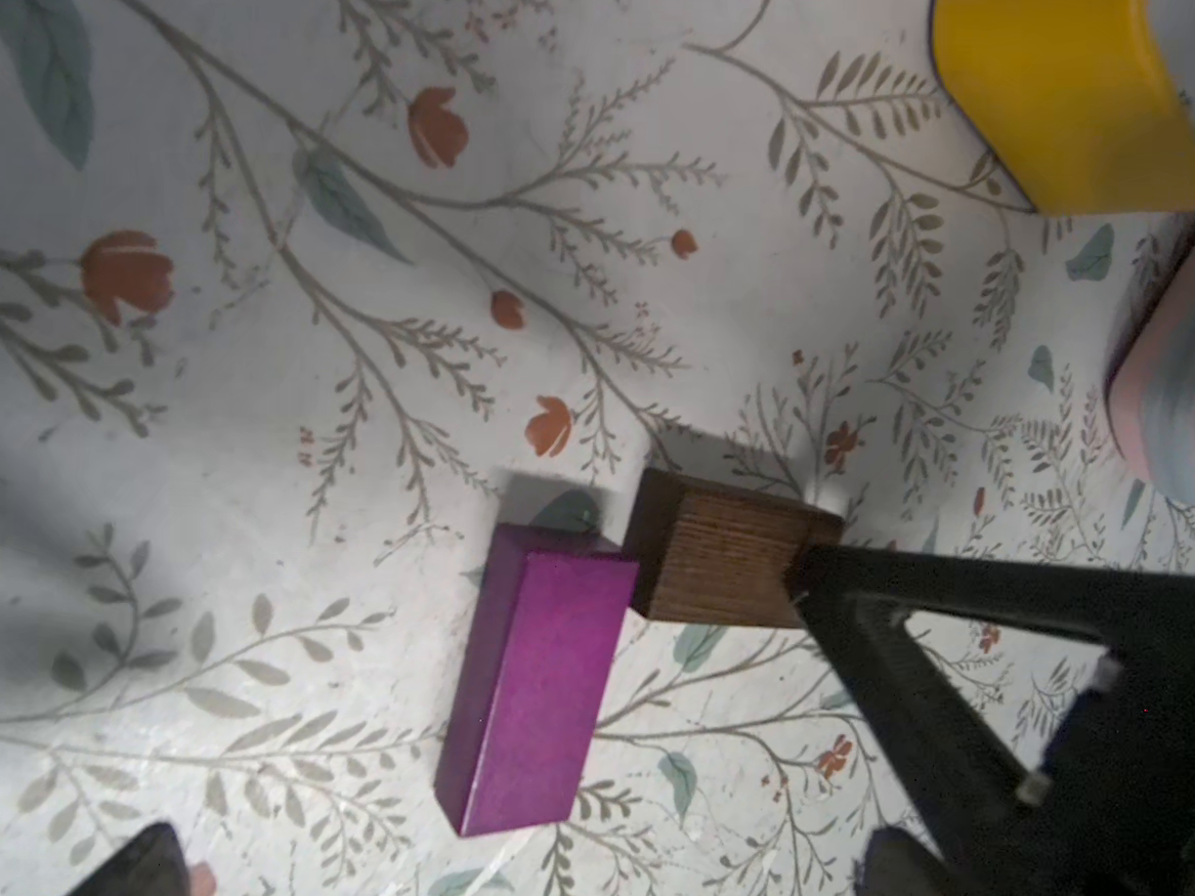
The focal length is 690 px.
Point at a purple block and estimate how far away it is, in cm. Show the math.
Location: (560, 581)
Opposite edges: (463, 670), (600, 703)
Span in pixels = √((600 − 463)² + (703 − 670)²) = 141 px
True span ≈ 3.0 cm
Depth = focal length × true span / span in pixels = 690 × 3.0 / 141 = 14.7 cm
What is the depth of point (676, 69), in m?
0.135
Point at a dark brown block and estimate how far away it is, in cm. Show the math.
Location: (717, 538)
Opposite edges: (714, 624), (743, 490)
Span in pixels = √((743 − 714)² + (624 − 490)²) = 137 px
True span ≈ 3.0 cm
Depth = focal length × true span / span in pixels = 690 × 3.0 / 137 = 15.1 cm
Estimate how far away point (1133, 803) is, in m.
0.105
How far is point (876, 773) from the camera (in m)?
0.251
